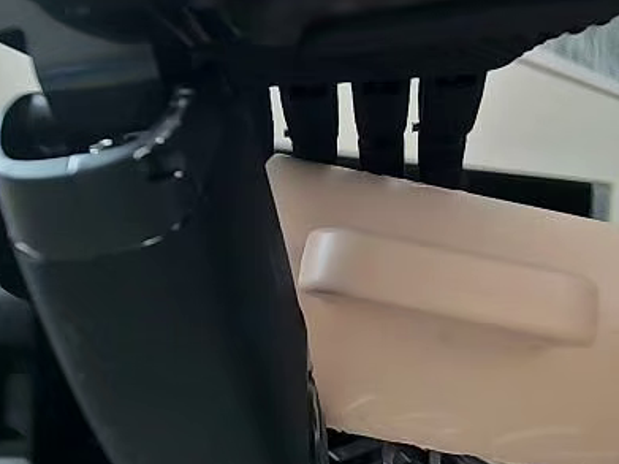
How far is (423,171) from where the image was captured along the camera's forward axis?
0.498 feet

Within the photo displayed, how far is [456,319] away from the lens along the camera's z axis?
0.344 ft

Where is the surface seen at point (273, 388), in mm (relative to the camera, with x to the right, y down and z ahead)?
(-5, 22, 69)

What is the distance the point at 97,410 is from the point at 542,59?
1.381ft

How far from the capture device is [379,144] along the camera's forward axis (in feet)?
0.454

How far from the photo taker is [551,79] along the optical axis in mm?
393

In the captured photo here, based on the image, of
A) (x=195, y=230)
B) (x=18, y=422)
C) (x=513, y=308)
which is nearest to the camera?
(x=195, y=230)

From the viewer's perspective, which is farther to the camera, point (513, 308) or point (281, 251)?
point (513, 308)

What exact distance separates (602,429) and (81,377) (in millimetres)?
121

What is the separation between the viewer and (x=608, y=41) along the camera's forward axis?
2.031 feet

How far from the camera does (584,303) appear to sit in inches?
4.16

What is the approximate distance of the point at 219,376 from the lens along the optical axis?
0.207ft

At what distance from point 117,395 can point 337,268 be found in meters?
0.053

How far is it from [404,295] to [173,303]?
0.058 m

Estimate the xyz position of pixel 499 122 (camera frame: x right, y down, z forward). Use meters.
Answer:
(0.141, -0.081, 0.351)

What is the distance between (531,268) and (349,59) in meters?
0.070

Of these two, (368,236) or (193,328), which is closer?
(193,328)

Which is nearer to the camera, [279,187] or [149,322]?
[149,322]

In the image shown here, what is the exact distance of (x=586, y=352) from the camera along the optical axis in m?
0.115

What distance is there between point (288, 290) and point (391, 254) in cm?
3.8

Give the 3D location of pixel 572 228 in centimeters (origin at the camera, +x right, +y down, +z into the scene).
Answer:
(6.9, -0.1, 12.5)

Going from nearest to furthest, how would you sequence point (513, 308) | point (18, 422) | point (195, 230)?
point (195, 230) → point (513, 308) → point (18, 422)

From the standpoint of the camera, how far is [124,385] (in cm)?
6.2
